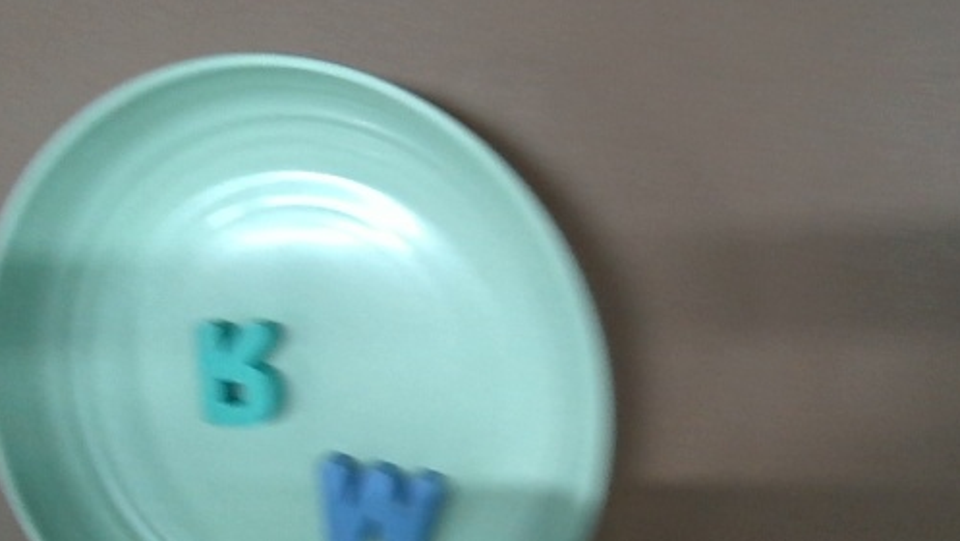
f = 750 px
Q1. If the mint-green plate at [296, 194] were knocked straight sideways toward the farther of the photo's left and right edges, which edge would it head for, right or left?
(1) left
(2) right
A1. 2

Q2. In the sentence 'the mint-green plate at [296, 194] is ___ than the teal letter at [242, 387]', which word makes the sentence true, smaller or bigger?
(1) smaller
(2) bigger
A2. 2

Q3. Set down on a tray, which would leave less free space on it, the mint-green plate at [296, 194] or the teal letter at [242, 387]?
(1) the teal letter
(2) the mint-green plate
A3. 2

